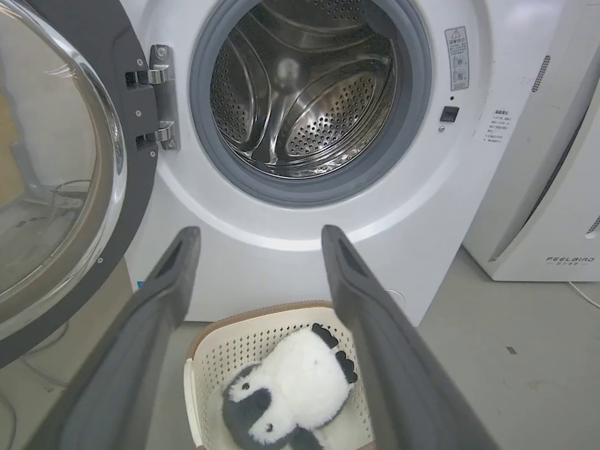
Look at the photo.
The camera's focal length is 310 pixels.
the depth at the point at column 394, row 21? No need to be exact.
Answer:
Approximately 38 centimeters.
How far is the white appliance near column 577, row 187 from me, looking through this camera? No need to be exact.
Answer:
Approximately 72 centimeters.
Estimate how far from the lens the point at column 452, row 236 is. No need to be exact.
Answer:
Approximately 57 centimeters.
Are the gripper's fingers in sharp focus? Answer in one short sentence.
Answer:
No, the gripper's fingers look blurry.
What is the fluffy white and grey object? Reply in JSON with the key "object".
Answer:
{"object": "stuffed toy"}
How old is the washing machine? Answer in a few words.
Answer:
Can't tell from the photo.
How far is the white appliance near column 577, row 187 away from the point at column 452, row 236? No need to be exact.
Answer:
Approximately 40 centimeters.
